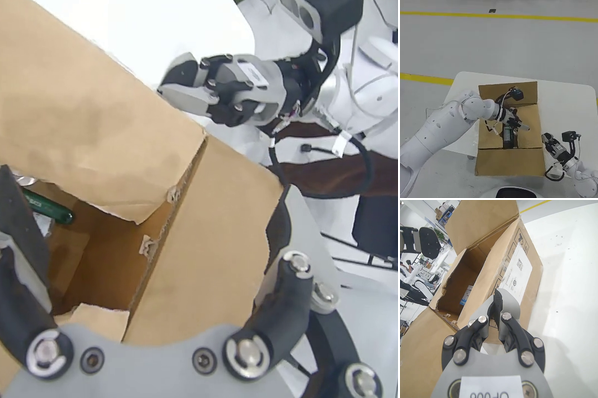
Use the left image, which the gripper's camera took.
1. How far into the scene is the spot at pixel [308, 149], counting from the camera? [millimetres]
It's about 1642mm away.
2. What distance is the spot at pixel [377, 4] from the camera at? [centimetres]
Roughly 210.9cm.
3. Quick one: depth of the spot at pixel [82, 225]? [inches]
Its depth is about 13.2in.
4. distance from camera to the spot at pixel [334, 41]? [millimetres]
The camera is 223mm from the spot at pixel [334, 41].
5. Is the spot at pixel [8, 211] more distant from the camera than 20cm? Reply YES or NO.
NO
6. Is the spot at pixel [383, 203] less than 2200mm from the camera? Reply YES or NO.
YES
